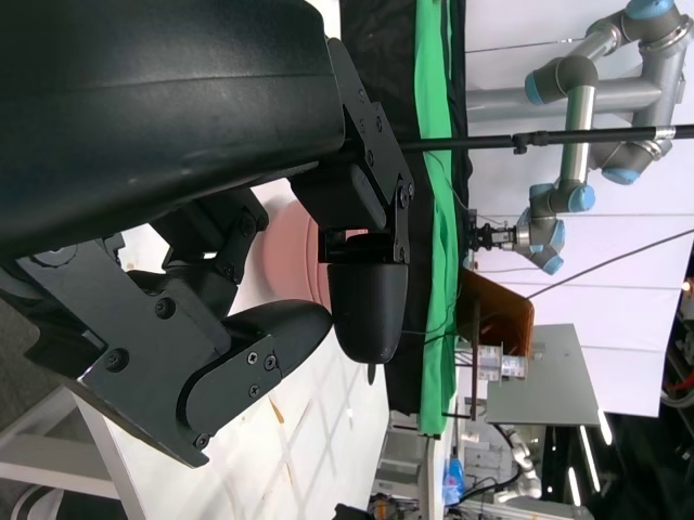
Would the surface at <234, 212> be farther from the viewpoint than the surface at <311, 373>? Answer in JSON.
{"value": false}
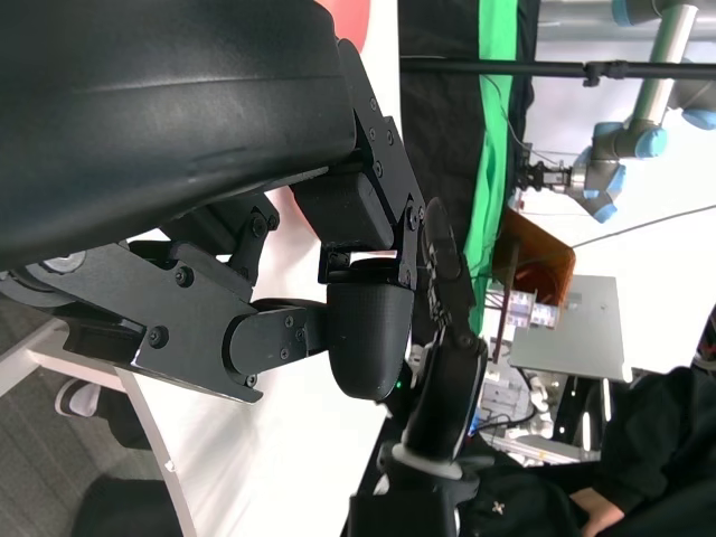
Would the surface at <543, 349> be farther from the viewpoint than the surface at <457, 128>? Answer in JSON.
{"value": true}
